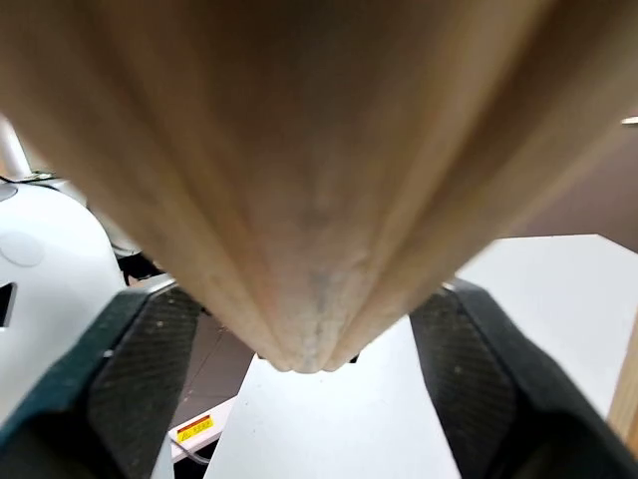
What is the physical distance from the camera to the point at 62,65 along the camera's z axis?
5.0 cm

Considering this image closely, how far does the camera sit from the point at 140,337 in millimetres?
62

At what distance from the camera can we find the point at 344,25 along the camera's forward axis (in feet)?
0.138

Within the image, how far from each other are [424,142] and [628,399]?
0.213 metres

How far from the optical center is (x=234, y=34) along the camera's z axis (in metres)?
0.043

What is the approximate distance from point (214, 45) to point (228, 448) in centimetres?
39.9

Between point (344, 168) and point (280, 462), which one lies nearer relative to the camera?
point (344, 168)

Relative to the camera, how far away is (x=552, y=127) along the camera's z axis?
0.055 meters

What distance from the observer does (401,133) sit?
0.051m

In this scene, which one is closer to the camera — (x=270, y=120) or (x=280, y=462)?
(x=270, y=120)

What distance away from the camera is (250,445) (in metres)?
0.345

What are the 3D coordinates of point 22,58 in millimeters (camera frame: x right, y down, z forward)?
(-51, -35, 51)

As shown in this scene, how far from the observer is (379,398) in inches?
14.89

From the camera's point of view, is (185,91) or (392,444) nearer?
(185,91)

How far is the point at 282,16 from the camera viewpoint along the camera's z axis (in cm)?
4.1

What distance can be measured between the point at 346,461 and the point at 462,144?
349mm

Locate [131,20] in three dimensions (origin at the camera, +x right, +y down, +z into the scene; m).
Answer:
(-0.028, -0.036, 0.045)

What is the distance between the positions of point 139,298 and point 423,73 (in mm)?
69

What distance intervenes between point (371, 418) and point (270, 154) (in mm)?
375

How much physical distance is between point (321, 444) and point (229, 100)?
1.215 ft

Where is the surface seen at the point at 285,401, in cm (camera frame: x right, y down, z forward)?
(-3.7, 18.8, 39.3)
